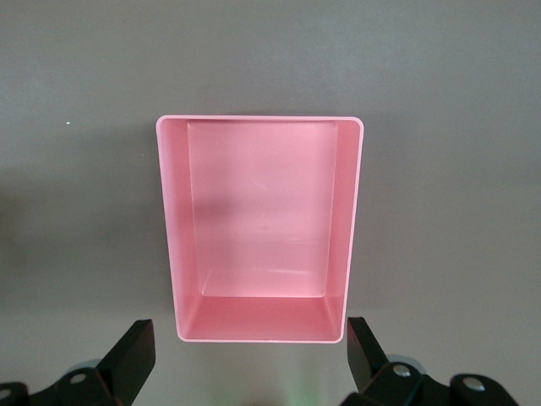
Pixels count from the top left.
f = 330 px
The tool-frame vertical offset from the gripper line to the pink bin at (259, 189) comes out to forty-two millimetres up.
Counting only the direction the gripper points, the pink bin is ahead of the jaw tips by three hundred forty-four millimetres.
